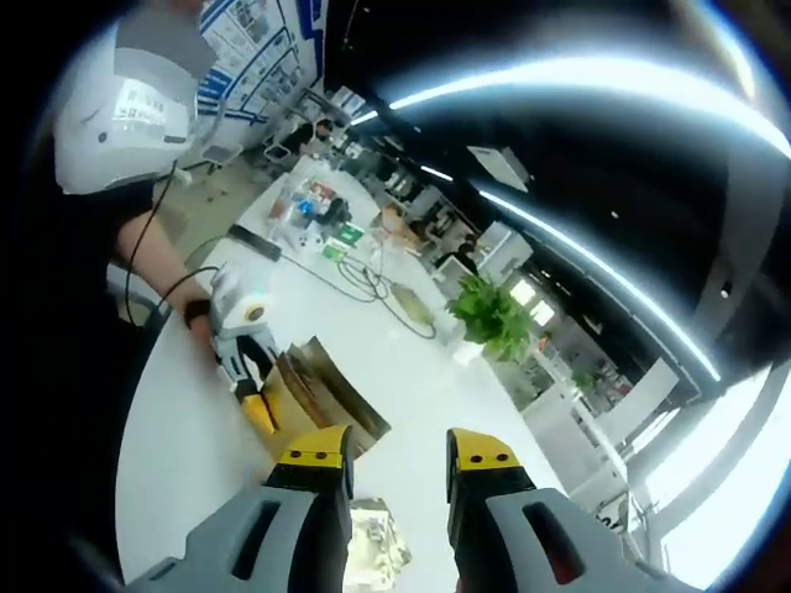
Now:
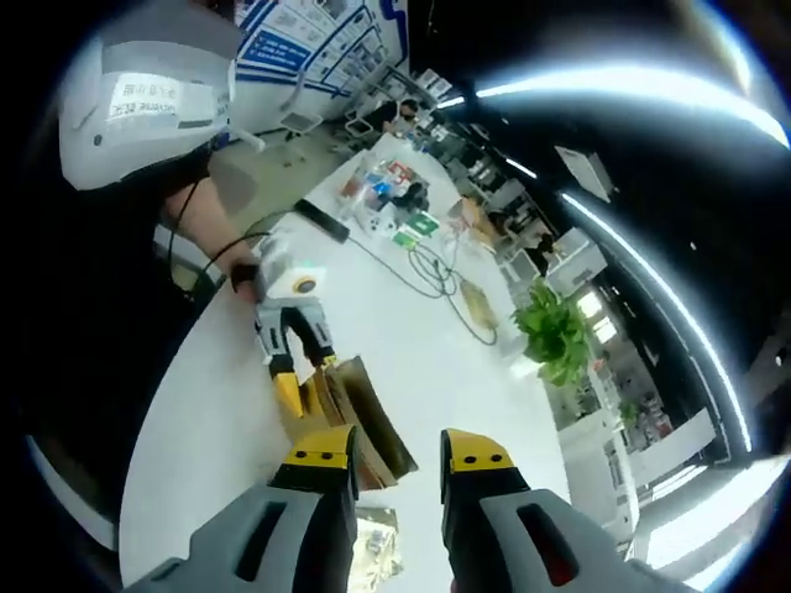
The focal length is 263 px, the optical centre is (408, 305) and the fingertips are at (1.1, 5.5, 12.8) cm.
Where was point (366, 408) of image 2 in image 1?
[336, 388]
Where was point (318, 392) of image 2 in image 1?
[288, 387]
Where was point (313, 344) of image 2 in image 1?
[266, 365]
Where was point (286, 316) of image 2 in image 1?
[241, 344]
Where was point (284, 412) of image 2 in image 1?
[258, 430]
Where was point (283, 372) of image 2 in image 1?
[250, 395]
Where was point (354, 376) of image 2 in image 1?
[318, 358]
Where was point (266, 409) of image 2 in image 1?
[238, 428]
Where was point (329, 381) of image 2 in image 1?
[294, 363]
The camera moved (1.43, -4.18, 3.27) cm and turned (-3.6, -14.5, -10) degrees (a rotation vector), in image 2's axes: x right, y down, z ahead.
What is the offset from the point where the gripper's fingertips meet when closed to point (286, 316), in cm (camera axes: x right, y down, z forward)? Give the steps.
Match in image 1: (241, 344)
Lens distortion: too large to triangulate
Depth by eye ≈ 29.5 cm
Right of the camera ≈ -14.8 cm
Down from the camera ≈ 1.4 cm
Offset = (right, down, depth) − fingertips = (-14.8, 1.4, 29.5) − (1.1, 5.5, 12.8) = (-15.9, -4.1, 16.7) cm
Between the fingers? no
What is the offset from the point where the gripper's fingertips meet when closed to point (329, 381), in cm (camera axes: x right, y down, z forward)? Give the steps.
Match in image 1: (294, 363)
Lens distortion: small
Without the rotation = (294, 363) rotated by (3.6, 14.5, 10) degrees = (361, 329)
Disparity in y = 329 − 381 = -52 px
Pixels from centre = 329 − 305 = 24 px
Depth = (focal length × move down − pixels from centre × move ahead) / disparity = (263 × (-4.18) − 24 × 3.27) / (-52) = (-1099.34 − 78.48) / (-52) = -1177.82 / (-52) = 22.7 cm
Right of the camera ≈ -7.2 cm
Down from the camera ≈ 7.0 cm
Offset = (right, down, depth) − fingertips = (-7.2, 7.0, 22.7) − (1.1, 5.5, 12.8) = (-8.3, 1.5, 9.9) cm
Between the fingers? no
